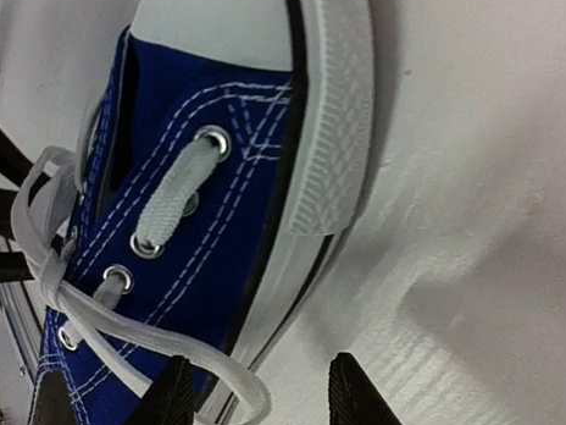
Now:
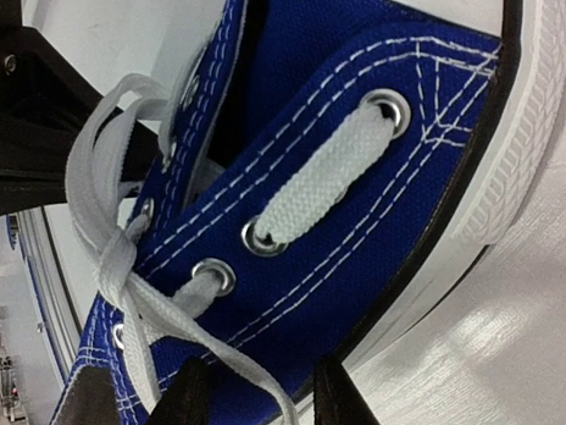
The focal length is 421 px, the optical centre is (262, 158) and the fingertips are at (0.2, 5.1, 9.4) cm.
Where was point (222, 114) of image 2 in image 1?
[114, 156]
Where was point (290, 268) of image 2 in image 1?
[169, 266]
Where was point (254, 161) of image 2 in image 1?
[129, 189]
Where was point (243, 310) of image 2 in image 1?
[144, 303]
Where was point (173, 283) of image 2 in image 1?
[92, 286]
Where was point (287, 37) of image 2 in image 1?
[150, 92]
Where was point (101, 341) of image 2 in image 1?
[53, 346]
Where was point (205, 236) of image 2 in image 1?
[108, 247]
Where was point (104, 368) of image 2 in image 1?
[58, 370]
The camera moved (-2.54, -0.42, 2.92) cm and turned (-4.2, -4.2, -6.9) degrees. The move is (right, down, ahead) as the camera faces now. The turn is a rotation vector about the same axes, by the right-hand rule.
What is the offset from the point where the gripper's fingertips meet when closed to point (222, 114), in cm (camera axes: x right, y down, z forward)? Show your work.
Same point in image 1: (114, 156)
Lens distortion: too large to triangulate
Depth by eye: about 9.4 cm
Right of the camera = (x - centre x) * depth / focal length = (222 - 262) * 9.4 / 421 = -0.9 cm
Down from the camera = (y - centre y) * depth / focal length = (114 - 158) * 9.4 / 421 = -1.0 cm
From the fingertips = (right, down, depth) - fingertips = (-0.9, -1.0, 9.4) - (0.2, 5.1, 9.4) = (-1.1, -6.1, 0.0) cm
Is that point where the fingertips would close? no
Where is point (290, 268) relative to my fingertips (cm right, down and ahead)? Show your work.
Same point in image 1: (169, 266)
Lens distortion: small
With the camera's turn undone = (169, 266) rotated by (4.2, 4.2, 6.9) degrees = (192, 223)
Parallax in x = 192 - 290 = -98 px
Pixels from centre = 192 - 262 = -70 px
Depth = (focal length * move right - pixels from centre * move ahead) / parallax = (421 * (-2.54) - (-70) * 2.92) / (-98) = (-1069.34 - (-204.4)) / (-98) = -864.94 / (-98) = 8.8 cm
Right of the camera = (x - centre x) * depth / focal length = (290 - 262) * 8.8 / 421 = 0.6 cm
Down from the camera = (y - centre y) * depth / focal length = (268 - 158) * 8.8 / 421 = 2.3 cm
From the fingertips = (right, down, depth) - fingertips = (0.6, 2.3, 8.8) - (0.2, 5.1, 9.4) = (0.4, -2.8, -0.6) cm
Is that point where the fingertips would close? no
